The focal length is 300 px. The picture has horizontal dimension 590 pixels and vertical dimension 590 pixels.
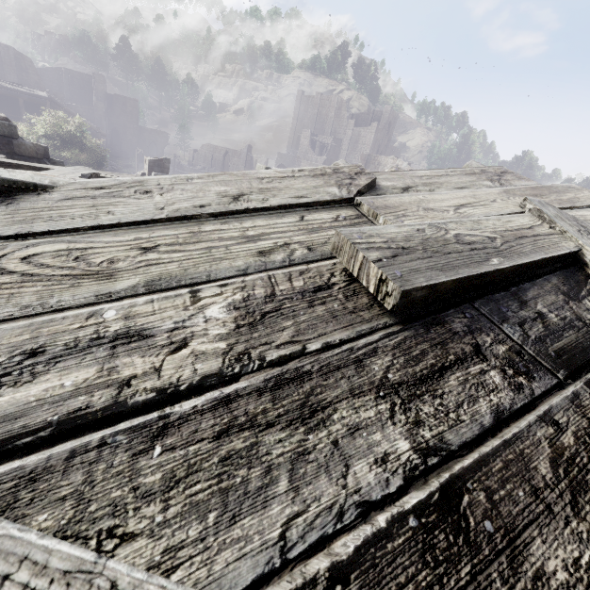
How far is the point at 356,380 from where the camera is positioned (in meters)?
1.26

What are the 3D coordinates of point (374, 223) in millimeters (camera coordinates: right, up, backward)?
(607, 545, -2307)

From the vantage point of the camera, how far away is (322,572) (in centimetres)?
80

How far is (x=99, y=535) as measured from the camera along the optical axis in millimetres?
785

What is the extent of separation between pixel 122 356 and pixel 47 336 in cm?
31

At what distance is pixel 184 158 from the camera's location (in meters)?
74.3

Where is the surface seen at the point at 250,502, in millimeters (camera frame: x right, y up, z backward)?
(-132, -612, -889)

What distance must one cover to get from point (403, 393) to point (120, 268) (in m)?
1.47

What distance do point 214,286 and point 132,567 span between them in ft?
3.61

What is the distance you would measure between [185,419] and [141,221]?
128cm

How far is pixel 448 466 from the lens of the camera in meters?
1.06

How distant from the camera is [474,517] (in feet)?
3.13

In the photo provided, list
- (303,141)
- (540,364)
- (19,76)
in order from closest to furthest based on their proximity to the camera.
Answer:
(540,364)
(19,76)
(303,141)

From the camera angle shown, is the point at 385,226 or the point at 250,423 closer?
the point at 250,423

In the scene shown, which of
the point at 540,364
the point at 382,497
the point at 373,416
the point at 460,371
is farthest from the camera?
the point at 540,364

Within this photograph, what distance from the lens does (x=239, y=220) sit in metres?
2.04

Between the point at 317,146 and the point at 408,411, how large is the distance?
70.3 metres

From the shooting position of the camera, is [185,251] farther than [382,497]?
Yes

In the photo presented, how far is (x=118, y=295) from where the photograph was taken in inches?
54.7

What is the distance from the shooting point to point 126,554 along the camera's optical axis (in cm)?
77

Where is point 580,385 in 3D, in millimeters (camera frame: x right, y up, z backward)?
(1345, -429, -1429)

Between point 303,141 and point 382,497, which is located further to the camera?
point 303,141

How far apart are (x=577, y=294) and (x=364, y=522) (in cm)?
213
